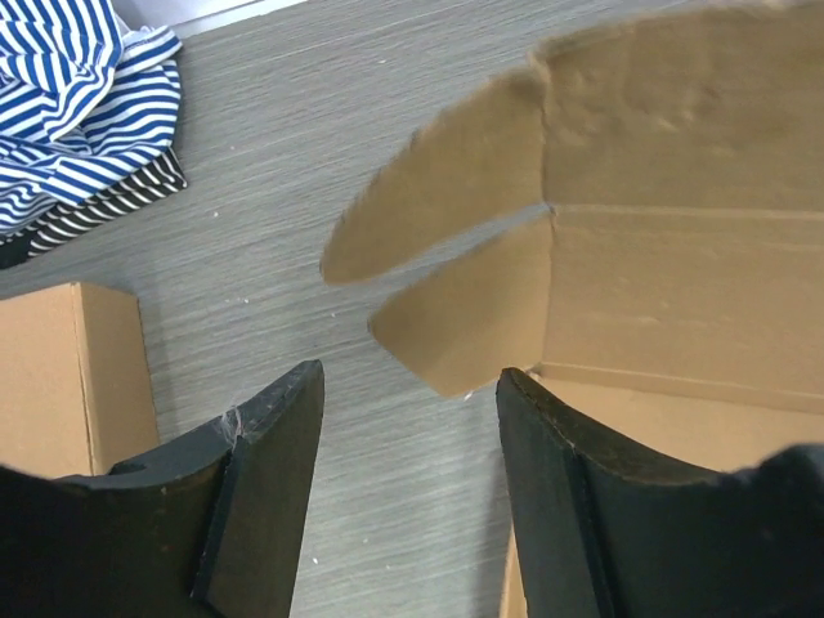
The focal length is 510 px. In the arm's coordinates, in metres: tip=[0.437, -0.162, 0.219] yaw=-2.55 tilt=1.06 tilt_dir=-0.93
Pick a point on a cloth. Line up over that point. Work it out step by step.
Cloth: pixel (90, 86)
Going straight down, the gripper lands at: (433, 388)
Error right in the image ~ -0.218 m
Error up in the image ~ 0.190 m
Image right, in the arm's axes = (cos(yaw), sin(yaw)) = (cos(-2.55), sin(-2.55)) = (-0.830, -0.558)
Image up, in the arm's axes = (-sin(yaw), cos(yaw)) = (0.558, -0.830)
Move = error right * image right + error up * image up = -0.218 * (-0.830, -0.558) + 0.190 * (0.558, -0.830) = (0.287, -0.036) m
Target = tip + move = (0.437, -0.162) + (0.287, -0.036) = (0.724, -0.198) m
Length of the move = sqrt(0.287**2 + (-0.036)**2) = 0.289 m
Lined up before the move (within 0.02 m)? 0.289 >= 0.02, so no
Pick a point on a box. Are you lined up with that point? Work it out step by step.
Box: pixel (75, 404)
Going straight down, the gripper lands at: (433, 388)
Error right in the image ~ -0.213 m
Error up in the image ~ -0.012 m
Image right, in the arm's axes = (cos(yaw), sin(yaw)) = (cos(-2.55), sin(-2.55)) = (-0.830, -0.558)
Image up, in the arm's axes = (-sin(yaw), cos(yaw)) = (0.558, -0.830)
Move = error right * image right + error up * image up = -0.213 * (-0.830, -0.558) + (-0.012) * (0.558, -0.830) = (0.170, 0.129) m
Target = tip + move = (0.437, -0.162) + (0.170, 0.129) = (0.607, -0.033) m
Length of the move = sqrt(0.170**2 + 0.129**2) = 0.213 m
Lined up (within 0.02 m)? 0.213 >= 0.02, so no
